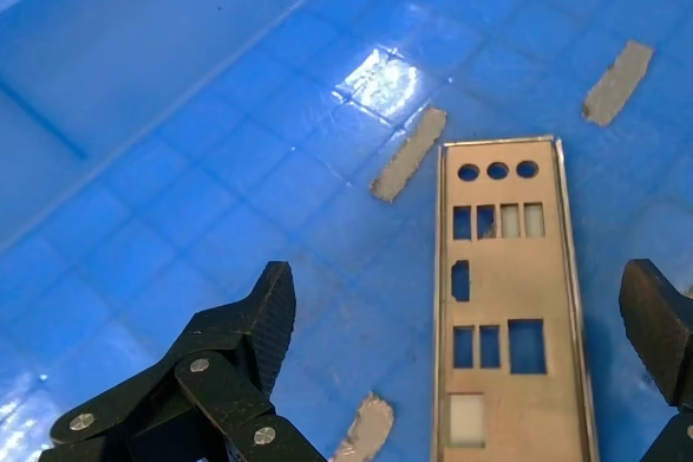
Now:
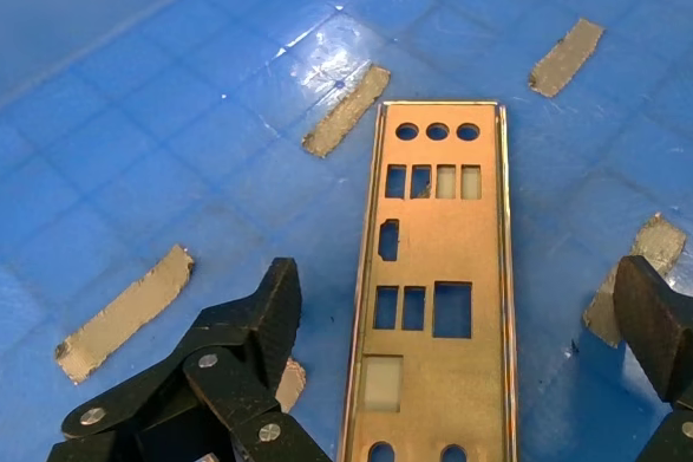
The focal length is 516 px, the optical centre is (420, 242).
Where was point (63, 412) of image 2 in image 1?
hidden
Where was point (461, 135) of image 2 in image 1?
[520, 172]
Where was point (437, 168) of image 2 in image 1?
[500, 207]
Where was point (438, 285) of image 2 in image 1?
[511, 323]
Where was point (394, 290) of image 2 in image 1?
[470, 329]
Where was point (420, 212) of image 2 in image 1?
[488, 252]
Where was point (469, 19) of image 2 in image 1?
[518, 52]
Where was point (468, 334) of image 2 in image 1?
[543, 370]
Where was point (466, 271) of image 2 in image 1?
[537, 308]
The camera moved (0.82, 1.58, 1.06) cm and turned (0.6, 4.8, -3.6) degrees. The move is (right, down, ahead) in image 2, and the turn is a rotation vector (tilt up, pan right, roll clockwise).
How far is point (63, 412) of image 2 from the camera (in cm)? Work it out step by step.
Match in image 1: hidden, so can't triangulate
Depth by eye ≈ 14.3 cm
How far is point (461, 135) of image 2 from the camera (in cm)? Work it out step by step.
Match in image 1: (520, 172)
Lens distortion: small
Without the rotation = (520, 172) rotated by (-0.6, -4.8, 3.6) degrees = (480, 183)
Parallax in y = 183 - 135 = 48 px
Pixels from centre = 183 - 242 = -59 px
Depth = (focal length × move down - pixels from centre × move ahead) / parallax = (516 × 1.58 - (-59) × 1.06) / 48 = (815.28 - (-62.54)) / 48 = 877.82 / 48 = 18.3 cm
